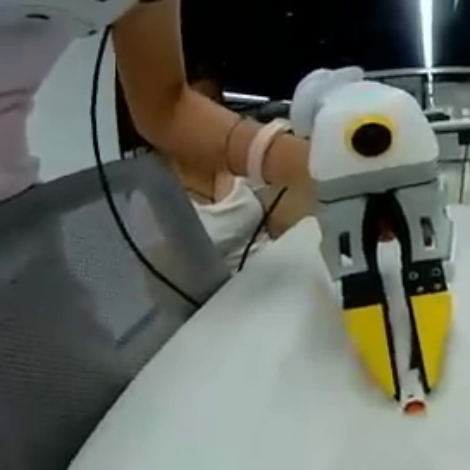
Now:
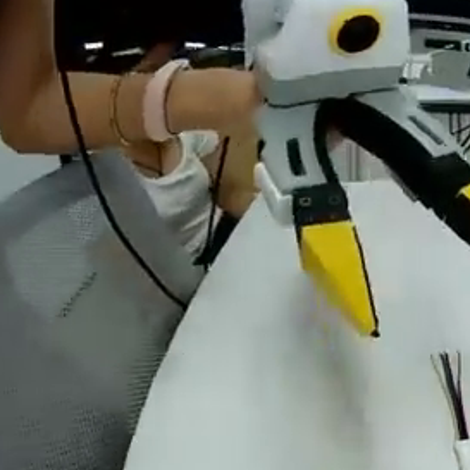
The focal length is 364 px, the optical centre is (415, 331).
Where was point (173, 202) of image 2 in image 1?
[223, 228]
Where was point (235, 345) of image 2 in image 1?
[243, 320]
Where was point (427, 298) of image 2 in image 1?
hidden
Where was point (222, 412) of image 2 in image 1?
[212, 367]
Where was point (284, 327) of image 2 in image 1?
[292, 308]
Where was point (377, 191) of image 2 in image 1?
hidden
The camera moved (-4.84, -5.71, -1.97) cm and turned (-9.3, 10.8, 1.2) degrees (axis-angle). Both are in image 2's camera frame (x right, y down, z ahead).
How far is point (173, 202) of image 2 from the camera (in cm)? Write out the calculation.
Match in image 1: (223, 228)
Lens distortion: too large to triangulate
Estimated depth ≈ 56.9 cm
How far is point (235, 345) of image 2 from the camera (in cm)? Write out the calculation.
Match in image 1: (243, 320)
Lens distortion: too large to triangulate
Estimated depth ≈ 25.5 cm
